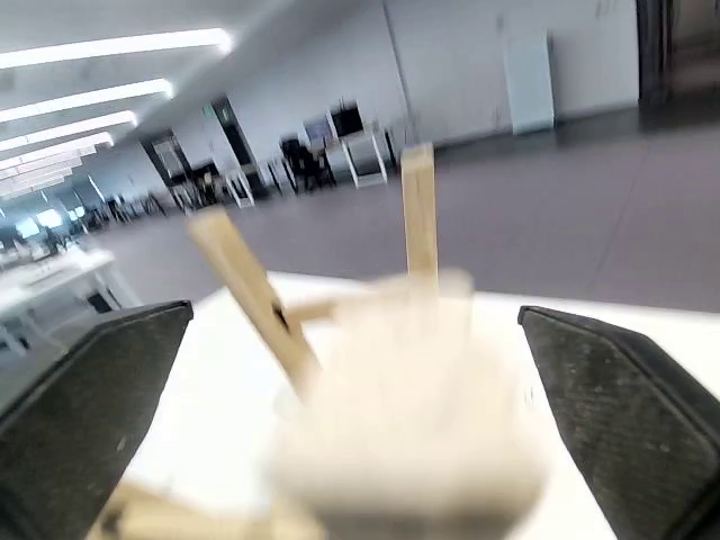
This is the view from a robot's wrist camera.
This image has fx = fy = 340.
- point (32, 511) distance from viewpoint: 0.049 m.
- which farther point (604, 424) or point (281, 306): Point (281, 306).
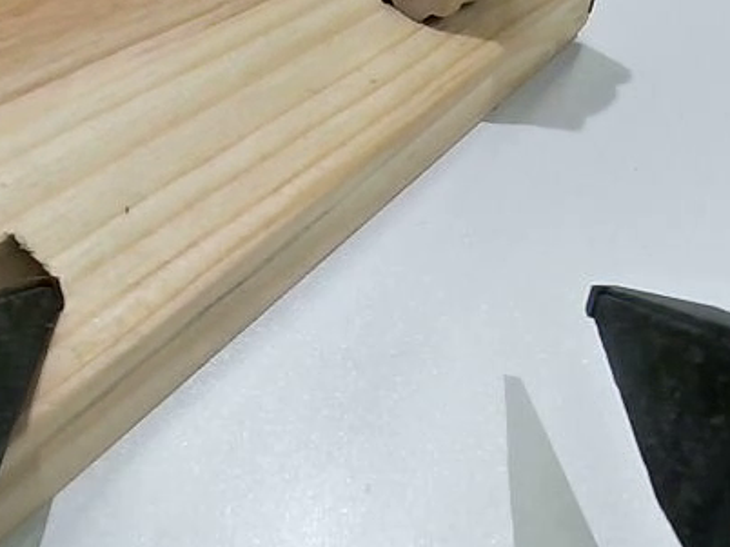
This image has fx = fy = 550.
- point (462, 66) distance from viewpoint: 0.141 m.
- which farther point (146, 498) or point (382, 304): Point (382, 304).
